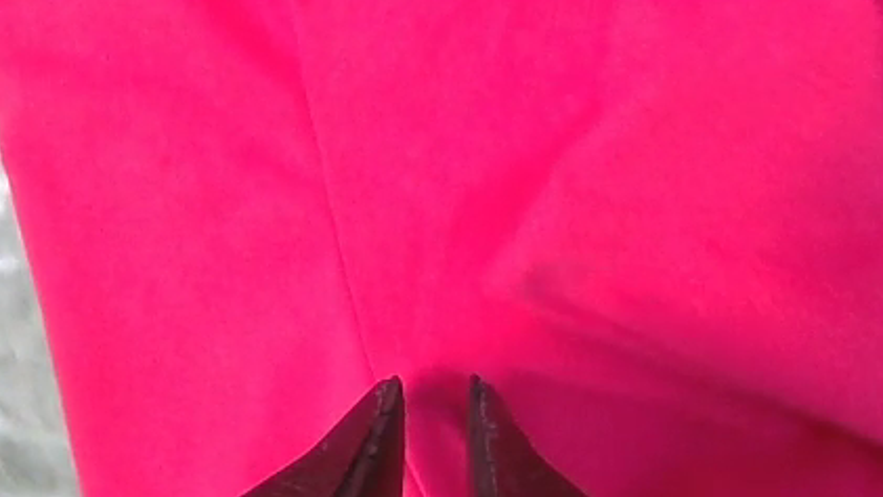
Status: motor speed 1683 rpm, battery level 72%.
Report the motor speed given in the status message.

The motor speed is 1683 rpm.

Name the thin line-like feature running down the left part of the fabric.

A seam or crease

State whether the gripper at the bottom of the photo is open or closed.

The gripper is slightly open, with a gap between its two fingertips.

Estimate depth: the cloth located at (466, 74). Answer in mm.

Approximately 151 mm.

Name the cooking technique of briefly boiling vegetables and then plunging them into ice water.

Blanching

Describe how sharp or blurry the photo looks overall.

Somewhat soft and blurry

